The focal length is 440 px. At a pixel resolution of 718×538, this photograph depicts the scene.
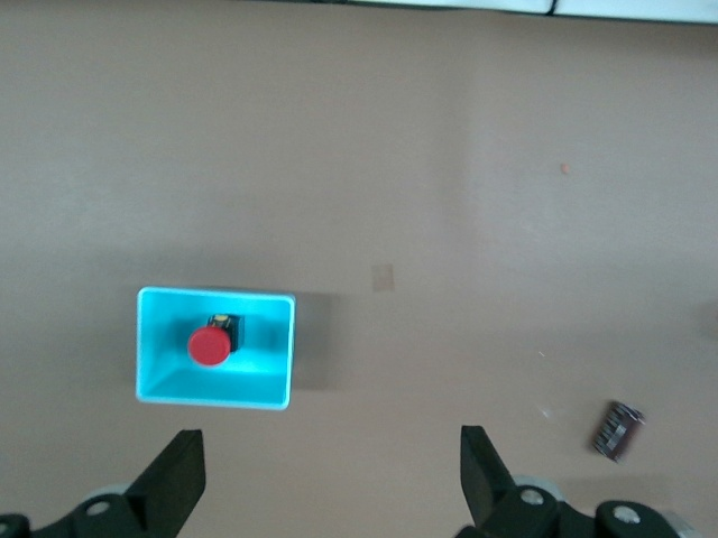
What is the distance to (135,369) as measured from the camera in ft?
1.56

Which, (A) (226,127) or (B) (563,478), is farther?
(B) (563,478)

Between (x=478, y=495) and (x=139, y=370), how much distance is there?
375mm

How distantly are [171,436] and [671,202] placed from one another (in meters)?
0.61

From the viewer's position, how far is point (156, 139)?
0.45 metres

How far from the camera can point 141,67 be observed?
44.3 cm

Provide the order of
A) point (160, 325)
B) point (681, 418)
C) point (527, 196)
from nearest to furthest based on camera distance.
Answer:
1. point (160, 325)
2. point (527, 196)
3. point (681, 418)

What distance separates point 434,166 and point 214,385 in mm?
324

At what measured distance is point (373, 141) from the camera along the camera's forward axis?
0.46 metres

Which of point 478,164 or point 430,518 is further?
point 430,518

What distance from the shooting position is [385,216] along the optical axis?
0.47 m

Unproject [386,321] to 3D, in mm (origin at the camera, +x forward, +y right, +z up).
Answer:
(478, 26, -52)

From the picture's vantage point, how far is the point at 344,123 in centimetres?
45.6

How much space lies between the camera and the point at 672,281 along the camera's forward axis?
19.05 inches

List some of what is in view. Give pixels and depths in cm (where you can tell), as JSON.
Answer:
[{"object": "button", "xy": [208, 345], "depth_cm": 39.8}, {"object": "box", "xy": [212, 295]}]

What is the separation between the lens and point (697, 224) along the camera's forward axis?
18.81 inches

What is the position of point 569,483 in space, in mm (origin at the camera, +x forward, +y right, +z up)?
(503, 242, -245)

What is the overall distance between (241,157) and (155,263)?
147 millimetres
